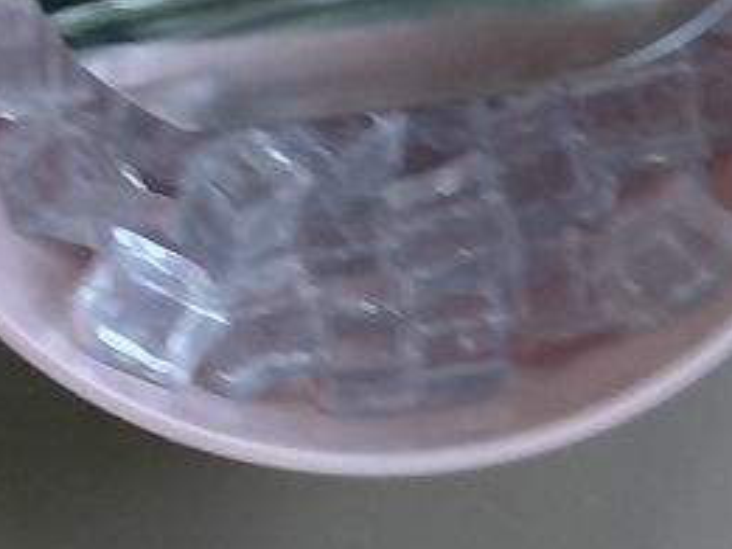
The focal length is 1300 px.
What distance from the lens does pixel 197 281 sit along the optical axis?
32.4cm

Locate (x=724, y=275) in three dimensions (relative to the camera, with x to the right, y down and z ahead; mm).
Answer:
(84, 0, 303)

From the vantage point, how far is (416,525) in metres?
0.36

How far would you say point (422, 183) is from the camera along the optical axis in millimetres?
334

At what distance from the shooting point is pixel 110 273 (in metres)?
0.32

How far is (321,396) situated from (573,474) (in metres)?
0.09

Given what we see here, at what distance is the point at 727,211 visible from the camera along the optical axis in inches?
12.53

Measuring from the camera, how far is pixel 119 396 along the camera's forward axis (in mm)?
273

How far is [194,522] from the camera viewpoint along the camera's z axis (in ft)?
1.21

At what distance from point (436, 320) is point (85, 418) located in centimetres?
11.4

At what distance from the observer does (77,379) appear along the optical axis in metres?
0.28

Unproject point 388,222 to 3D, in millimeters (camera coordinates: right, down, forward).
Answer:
(6, -13, 333)

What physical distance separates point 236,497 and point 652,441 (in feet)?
0.40

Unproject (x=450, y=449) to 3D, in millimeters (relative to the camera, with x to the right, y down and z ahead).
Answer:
(18, 38, 281)

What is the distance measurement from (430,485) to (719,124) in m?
0.13

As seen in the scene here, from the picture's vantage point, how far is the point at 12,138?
32.8 cm
